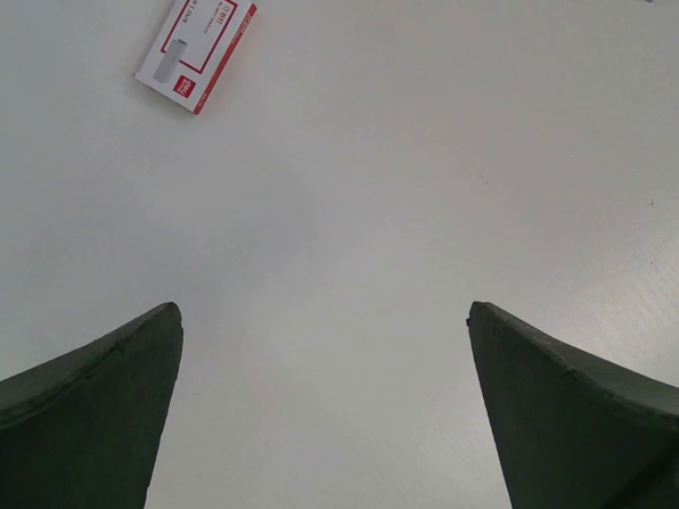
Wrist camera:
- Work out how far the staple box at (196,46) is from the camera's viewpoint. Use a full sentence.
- The range from the camera to the staple box at (196,46) is 0.271 m.
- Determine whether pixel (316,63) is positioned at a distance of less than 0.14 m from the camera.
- No
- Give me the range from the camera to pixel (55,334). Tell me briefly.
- The camera depth at pixel (55,334) is 0.294 m.
